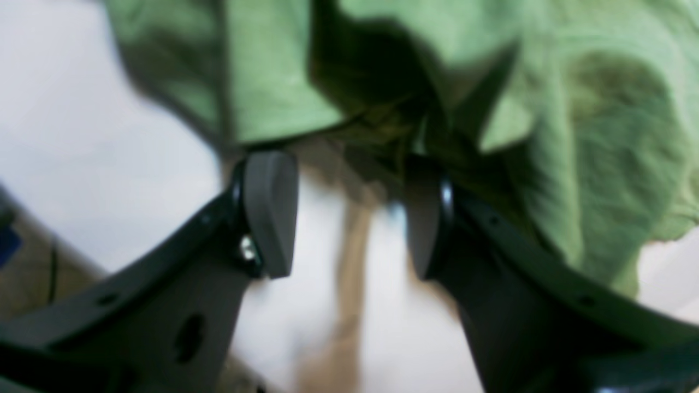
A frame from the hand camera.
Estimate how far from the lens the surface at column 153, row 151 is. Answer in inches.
4.5 in.
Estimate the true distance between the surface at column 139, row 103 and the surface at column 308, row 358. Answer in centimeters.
15.0 cm.
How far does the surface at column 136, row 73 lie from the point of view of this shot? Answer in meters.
0.104 m.
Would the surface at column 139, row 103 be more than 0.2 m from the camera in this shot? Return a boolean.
False
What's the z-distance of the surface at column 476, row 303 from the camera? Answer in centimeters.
7.9 cm.
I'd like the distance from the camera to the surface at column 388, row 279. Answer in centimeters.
16.3 cm.
